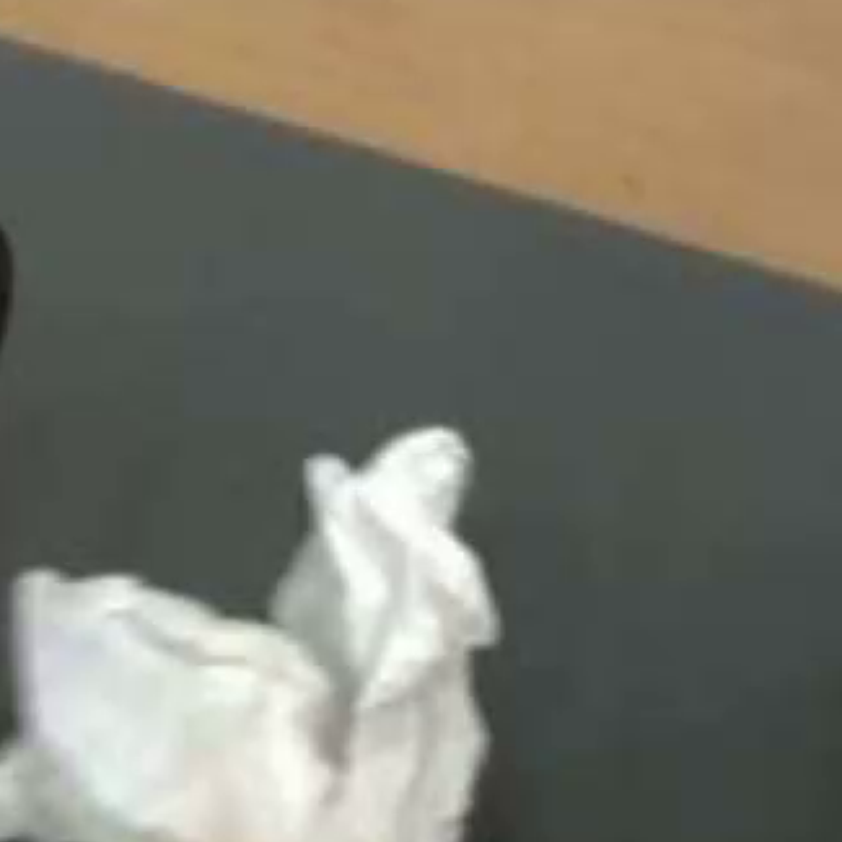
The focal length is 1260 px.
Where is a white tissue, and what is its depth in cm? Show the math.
Pixel: (273, 773)
Edge pixels: (13, 628), (480, 757)
Size in the image = √((480 - 13)² + (757 - 628)²) = 484 px
Actual size ≈ 7.2 cm
Depth = focal length × actual size / size in the image = 1260 × 7.2 / 484 = 18.7 cm
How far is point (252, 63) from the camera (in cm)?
35.2
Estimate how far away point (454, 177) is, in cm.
32.3
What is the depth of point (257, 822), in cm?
17.4
